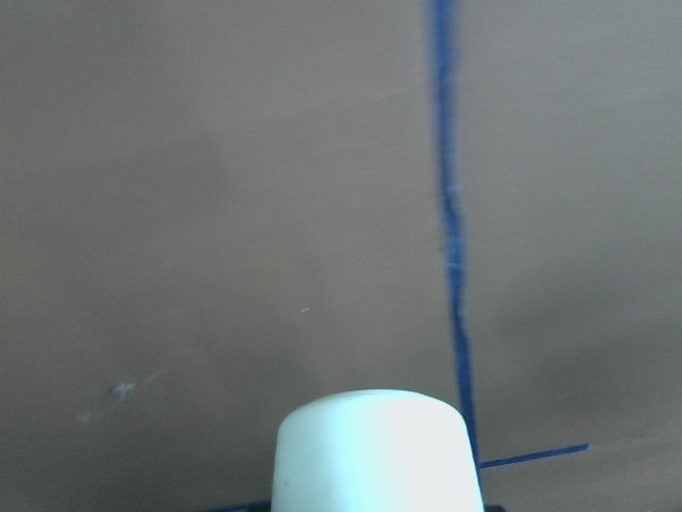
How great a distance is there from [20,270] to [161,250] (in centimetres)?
7.2

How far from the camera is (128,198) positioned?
0.729 ft

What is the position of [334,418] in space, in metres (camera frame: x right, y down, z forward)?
(-0.002, 0.040, 0.123)

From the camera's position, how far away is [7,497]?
38.2 centimetres

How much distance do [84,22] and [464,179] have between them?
163 millimetres

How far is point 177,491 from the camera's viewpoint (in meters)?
0.392

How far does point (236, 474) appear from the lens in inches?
14.96

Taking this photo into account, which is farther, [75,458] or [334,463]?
[75,458]

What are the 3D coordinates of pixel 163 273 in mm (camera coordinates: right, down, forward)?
(-90, 7, 251)

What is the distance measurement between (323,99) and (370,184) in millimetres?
45

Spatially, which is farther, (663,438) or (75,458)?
(663,438)

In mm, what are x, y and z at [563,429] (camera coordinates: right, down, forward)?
(165, 127, 368)

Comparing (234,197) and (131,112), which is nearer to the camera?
(131,112)

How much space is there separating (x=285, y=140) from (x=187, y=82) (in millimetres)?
44

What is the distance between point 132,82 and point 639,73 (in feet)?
0.657

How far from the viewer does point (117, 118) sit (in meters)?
0.199

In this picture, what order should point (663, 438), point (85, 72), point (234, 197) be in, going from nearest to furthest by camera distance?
point (85, 72) → point (234, 197) → point (663, 438)

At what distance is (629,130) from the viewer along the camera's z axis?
0.704 feet

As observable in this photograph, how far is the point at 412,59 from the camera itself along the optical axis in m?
0.190

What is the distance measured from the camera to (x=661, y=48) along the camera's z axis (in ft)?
0.630

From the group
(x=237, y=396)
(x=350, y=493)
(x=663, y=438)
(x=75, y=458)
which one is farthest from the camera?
(x=663, y=438)

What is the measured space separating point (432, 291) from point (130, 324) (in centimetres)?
16.6

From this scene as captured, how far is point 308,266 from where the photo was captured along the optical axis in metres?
0.253
